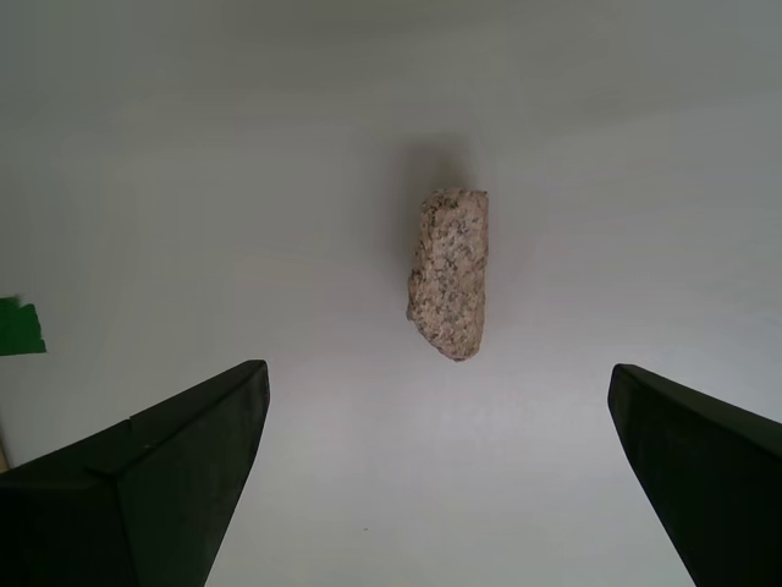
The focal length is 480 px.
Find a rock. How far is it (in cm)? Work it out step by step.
Location: (446, 302)
Edge pixels: (443, 353), (451, 188)
Apparent size = √((451 − 443)² + (353 − 188)²) = 165 px
Actual size ≈ 5.8 cm
Depth = focal length × actual size ÷ apparent size = 480 × 5.8 ÷ 165 = 16.9 cm
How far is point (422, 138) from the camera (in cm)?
18.1
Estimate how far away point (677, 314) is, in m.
0.199
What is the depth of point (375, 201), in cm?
18.8
